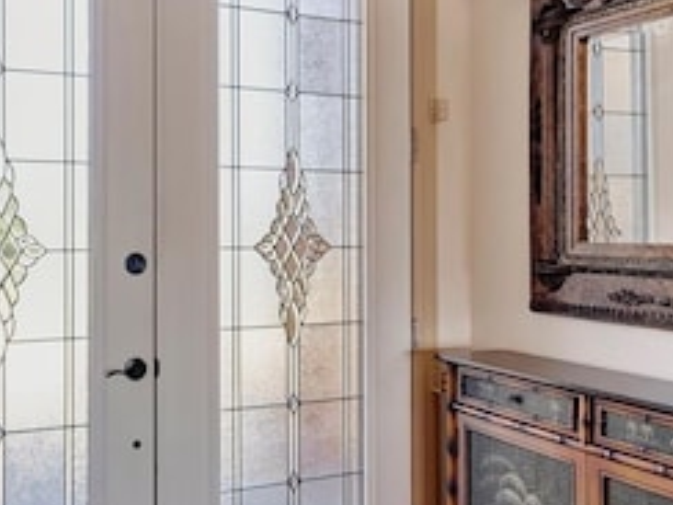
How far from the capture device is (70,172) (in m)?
2.17

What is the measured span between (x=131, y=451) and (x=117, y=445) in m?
0.05

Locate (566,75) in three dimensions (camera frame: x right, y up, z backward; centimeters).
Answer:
(68, 55, -266)

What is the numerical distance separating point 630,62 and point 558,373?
914 mm

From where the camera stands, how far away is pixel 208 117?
7.88ft

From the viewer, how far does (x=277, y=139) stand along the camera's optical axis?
2.56m

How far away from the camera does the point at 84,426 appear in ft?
7.31

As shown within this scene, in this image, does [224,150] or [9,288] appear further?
[224,150]

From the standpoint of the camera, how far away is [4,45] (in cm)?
205

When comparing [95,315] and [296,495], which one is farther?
[296,495]

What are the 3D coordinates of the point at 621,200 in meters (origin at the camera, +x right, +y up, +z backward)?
(0.79, 0.16, -2.53)

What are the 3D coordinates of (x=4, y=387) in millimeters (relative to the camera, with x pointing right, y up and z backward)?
(-924, -378, -2090)

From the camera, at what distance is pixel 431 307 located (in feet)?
9.58

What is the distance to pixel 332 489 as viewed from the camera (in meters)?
2.73

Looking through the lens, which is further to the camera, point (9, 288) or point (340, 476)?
point (340, 476)

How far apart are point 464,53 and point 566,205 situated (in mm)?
686

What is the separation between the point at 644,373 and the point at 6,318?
1786mm

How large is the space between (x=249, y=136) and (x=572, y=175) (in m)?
0.99

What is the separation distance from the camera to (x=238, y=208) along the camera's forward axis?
250cm

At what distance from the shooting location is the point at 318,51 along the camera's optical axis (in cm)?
264

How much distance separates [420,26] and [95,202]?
133cm
